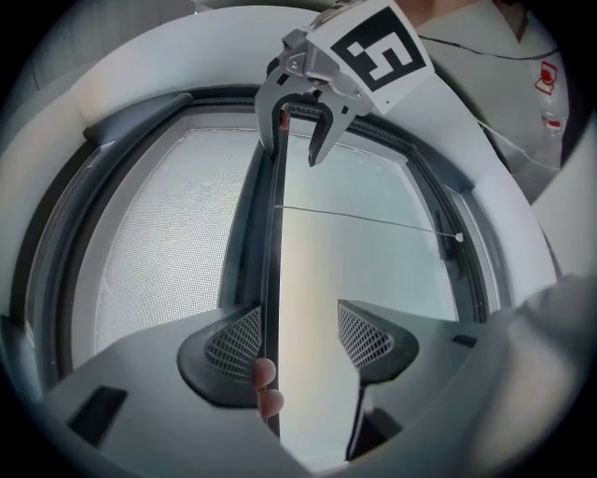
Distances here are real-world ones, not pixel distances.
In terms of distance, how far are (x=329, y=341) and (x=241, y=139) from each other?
0.473m

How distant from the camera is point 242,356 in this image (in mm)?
80

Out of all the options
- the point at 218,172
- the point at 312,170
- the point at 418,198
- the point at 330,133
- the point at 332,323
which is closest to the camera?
the point at 330,133

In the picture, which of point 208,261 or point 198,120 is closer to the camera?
point 208,261

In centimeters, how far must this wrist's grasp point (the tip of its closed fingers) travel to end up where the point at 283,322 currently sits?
8.5

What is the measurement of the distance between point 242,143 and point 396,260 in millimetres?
449

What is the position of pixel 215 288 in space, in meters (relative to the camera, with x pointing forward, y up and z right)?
(0.167, -0.069, -0.113)

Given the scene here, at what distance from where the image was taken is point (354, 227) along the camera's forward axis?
25.7cm

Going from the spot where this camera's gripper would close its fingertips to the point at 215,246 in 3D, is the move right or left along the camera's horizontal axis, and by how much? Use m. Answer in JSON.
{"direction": "left", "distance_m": 0.133}

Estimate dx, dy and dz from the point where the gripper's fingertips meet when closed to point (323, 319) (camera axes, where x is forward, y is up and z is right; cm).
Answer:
(6.7, -6.1, 2.5)

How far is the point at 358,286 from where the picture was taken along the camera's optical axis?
0.682ft

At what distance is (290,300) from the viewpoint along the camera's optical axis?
0.180 m

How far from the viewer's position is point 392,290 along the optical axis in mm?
215

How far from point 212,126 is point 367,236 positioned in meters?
0.518

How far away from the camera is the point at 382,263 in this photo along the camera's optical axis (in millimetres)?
235

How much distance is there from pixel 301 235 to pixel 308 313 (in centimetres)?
11.7

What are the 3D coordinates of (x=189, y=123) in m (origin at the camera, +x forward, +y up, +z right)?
(0.289, 0.340, -0.328)

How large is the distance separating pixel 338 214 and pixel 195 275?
0.258 metres

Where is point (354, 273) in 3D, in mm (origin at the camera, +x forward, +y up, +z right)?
(216, -59, 89)

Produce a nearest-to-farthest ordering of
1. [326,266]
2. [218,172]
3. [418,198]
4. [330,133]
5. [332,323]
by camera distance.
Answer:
[330,133], [332,323], [326,266], [218,172], [418,198]

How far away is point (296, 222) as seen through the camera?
236 millimetres

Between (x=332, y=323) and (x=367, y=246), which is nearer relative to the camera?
(x=332, y=323)

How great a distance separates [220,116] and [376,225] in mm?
501

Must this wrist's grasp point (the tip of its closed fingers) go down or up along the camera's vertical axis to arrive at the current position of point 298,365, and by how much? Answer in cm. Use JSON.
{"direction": "down", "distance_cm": 11.2}

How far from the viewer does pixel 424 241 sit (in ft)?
0.948

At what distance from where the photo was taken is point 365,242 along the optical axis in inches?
9.75

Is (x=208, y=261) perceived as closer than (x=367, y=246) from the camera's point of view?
Yes
